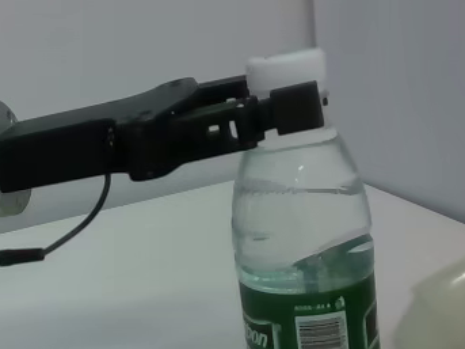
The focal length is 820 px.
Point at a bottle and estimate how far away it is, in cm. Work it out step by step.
Location: (301, 211)
Edge pixels: (243, 303), (374, 292)
Span in pixels = √((374 − 243)² + (303 − 292)²) = 131 px
Actual span ≈ 5.6 cm
Distance from the camera = focal length × actual span / span in pixels = 820 × 5.6 / 131 = 35.1 cm
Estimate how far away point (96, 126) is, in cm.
35.7
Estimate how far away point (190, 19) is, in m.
0.770
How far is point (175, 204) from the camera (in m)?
0.788
